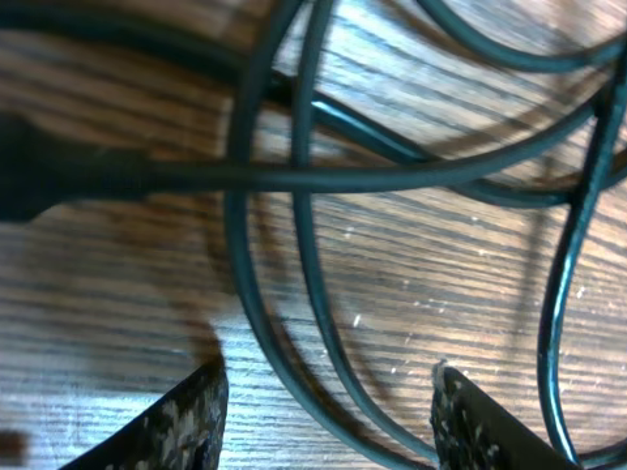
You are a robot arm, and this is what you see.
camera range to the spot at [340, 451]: 114 millimetres.
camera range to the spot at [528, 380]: 121 millimetres.
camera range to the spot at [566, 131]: 91 millimetres.
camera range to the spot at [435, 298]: 102 millimetres.
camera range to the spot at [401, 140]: 85 millimetres.
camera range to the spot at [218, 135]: 77 millimetres.
